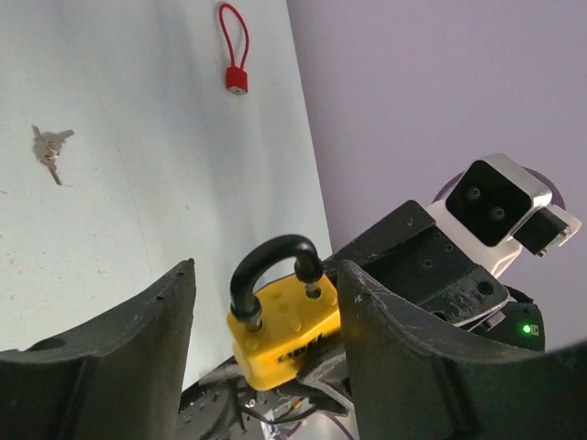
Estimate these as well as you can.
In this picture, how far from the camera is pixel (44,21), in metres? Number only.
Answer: 0.342
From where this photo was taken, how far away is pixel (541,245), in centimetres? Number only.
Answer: 22.4
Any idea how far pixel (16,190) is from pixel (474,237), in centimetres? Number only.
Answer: 34.3
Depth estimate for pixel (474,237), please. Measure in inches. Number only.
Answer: 9.4
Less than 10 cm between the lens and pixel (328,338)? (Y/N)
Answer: N
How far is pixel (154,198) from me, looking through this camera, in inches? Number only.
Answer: 16.8
